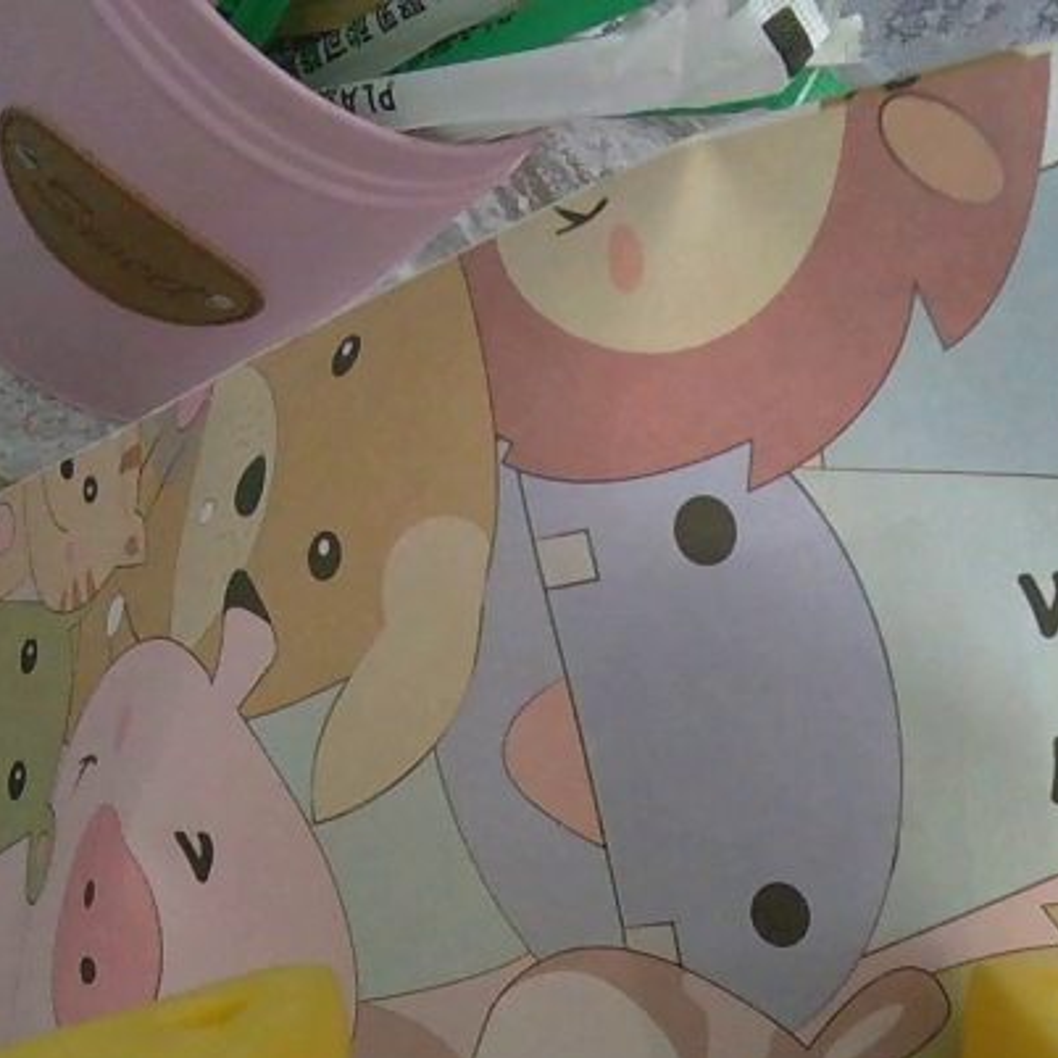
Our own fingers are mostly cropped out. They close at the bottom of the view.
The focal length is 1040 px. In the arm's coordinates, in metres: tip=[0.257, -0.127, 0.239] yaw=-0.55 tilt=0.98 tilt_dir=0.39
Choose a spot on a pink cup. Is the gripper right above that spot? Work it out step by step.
Pink cup: pixel (148, 209)
Going straight down, the gripper lands at: (511, 1008)
Offset right in the picture ≈ -0.029 m
Offset up in the picture ≈ 0.144 m
Picture right, in the arm's axes = (cos(yaw), sin(yaw)) = (cos(-0.55), sin(-0.55)) = (0.853, -0.523)
Picture up, in the arm's axes = (-sin(yaw), cos(yaw)) = (0.523, 0.853)
Move = offset right × picture right + offset up × picture up = -0.029 × (0.853, -0.523) + 0.144 × (0.523, 0.853) = (0.051, 0.138) m
New position = tip + move = (0.257, -0.127) + (0.051, 0.138) = (0.308, 0.011) m
Length of the move = √(0.051² + 0.138²) = 0.147 m
Lined up (within 0.02 m)? 0.147 ≥ 0.02, so no
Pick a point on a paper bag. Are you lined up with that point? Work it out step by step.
Paper bag: pixel (630, 651)
Going straight down, the gripper lands at: (511, 1008)
Offset right in the picture ≈ 0.002 m
Offset up in the picture ≈ 0.035 m
Picture right, in the arm's axes = (cos(yaw), sin(yaw)) = (cos(-0.55), sin(-0.55)) = (0.853, -0.523)
Picture up, in the arm's axes = (-sin(yaw), cos(yaw)) = (0.523, 0.853)
Move = offset right × picture right + offset up × picture up = 0.002 × (0.853, -0.523) + 0.035 × (0.523, 0.853) = (0.020, 0.029) m
New position = tip + move = (0.257, -0.127) + (0.020, 0.029) = (0.277, -0.098) m
Length of the move = √(0.020² + 0.029²) = 0.035 m
Lined up (within 0.02 m)? 0.035 ≥ 0.02, so no
